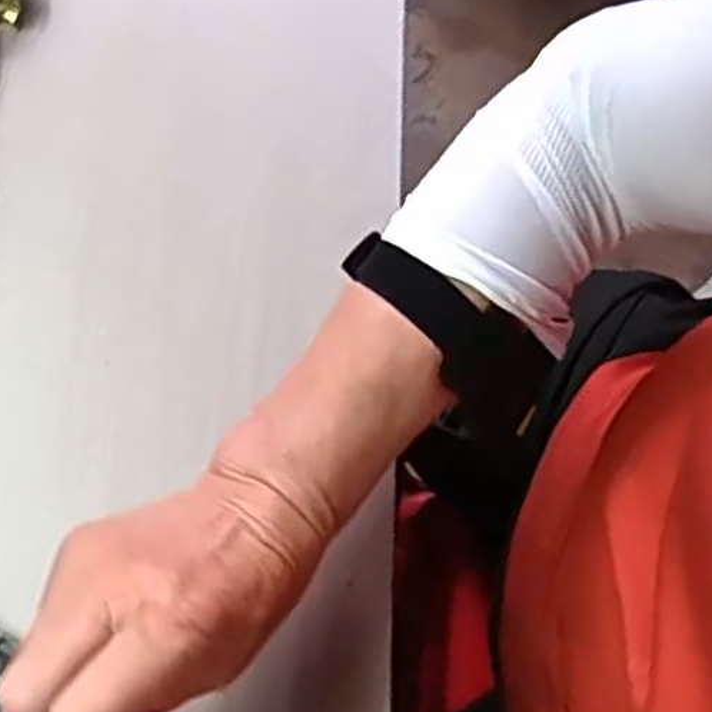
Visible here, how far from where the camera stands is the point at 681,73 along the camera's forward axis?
0.318 meters

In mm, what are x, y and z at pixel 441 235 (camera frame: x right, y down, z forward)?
(32, -46, 354)

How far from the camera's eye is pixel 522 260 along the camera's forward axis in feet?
1.163

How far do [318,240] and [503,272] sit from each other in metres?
0.196

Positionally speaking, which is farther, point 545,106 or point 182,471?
point 182,471

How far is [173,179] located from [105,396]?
0.427 feet

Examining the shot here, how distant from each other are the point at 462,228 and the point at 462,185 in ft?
0.065

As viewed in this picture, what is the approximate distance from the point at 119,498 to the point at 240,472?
0.415 feet

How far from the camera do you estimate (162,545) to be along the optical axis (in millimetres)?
314

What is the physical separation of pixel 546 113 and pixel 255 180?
9.04 inches

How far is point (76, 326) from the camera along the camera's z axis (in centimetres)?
46.9

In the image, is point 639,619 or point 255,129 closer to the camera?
point 639,619

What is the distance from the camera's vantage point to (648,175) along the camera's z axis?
1.095 ft

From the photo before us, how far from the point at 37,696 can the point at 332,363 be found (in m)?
0.151

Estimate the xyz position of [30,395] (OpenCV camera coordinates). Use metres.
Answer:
(-0.160, 0.019, 0.457)

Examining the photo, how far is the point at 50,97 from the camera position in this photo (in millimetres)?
498

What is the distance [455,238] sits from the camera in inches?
13.84

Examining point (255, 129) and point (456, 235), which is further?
point (255, 129)

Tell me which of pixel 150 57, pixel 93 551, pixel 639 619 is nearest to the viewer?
pixel 93 551

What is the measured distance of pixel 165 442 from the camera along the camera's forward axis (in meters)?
0.466

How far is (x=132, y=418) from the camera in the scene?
1.530ft

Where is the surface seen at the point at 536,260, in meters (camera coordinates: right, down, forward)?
(0.069, -0.036, 0.358)

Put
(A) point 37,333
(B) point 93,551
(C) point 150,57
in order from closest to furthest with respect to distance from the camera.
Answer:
(B) point 93,551, (A) point 37,333, (C) point 150,57
